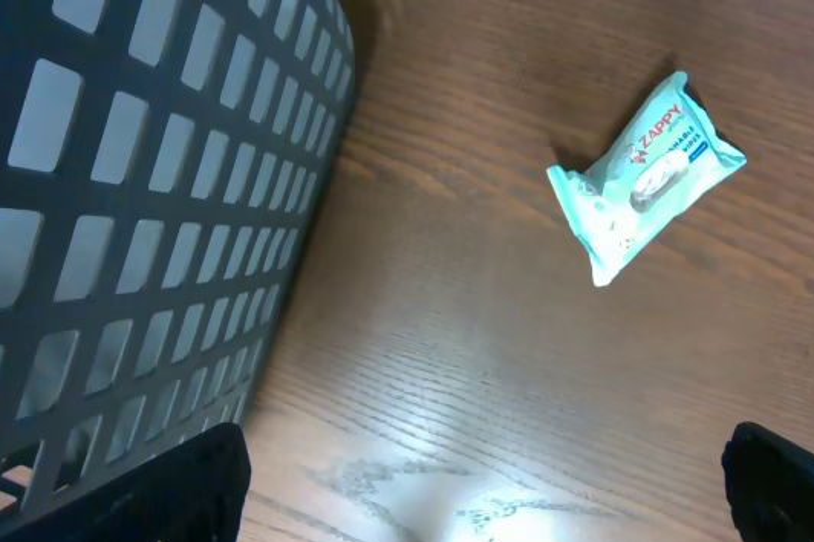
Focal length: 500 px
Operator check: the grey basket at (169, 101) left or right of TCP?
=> left
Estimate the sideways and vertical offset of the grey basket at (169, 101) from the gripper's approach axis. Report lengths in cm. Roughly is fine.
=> left 10 cm / up 5 cm
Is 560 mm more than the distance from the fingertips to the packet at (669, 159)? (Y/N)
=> Y
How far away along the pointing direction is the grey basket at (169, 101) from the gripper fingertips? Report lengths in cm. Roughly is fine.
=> about 10 cm
